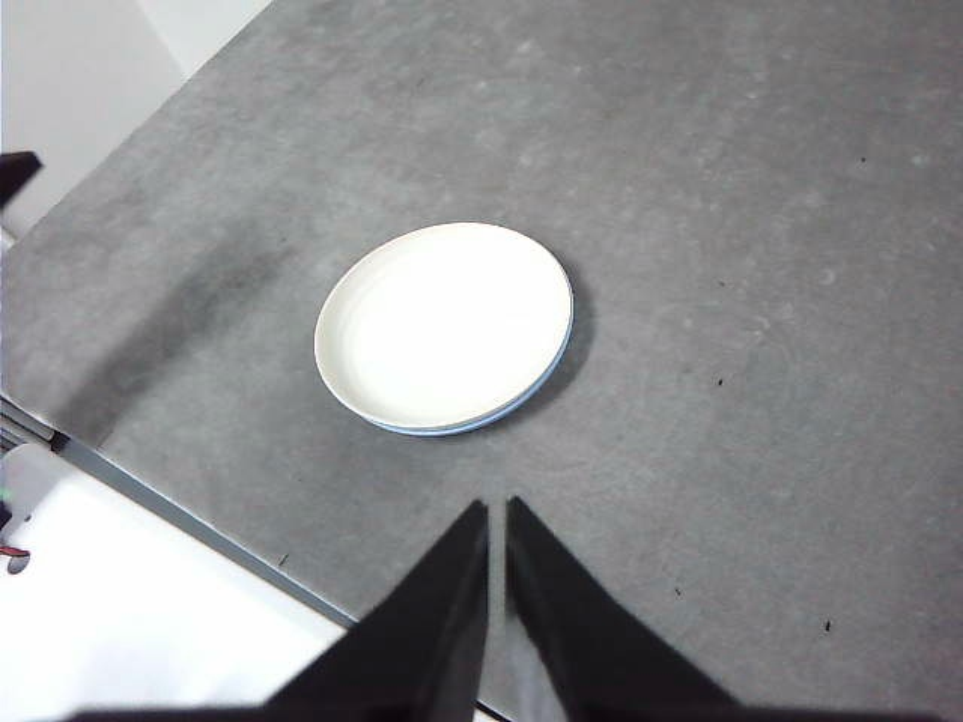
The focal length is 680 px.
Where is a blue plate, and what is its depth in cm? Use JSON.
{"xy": [519, 394], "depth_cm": 47.6}
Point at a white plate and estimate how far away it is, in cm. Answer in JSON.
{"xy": [443, 324], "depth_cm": 54.8}
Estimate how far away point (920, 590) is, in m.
0.376
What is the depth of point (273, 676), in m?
0.435
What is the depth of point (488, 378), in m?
0.506
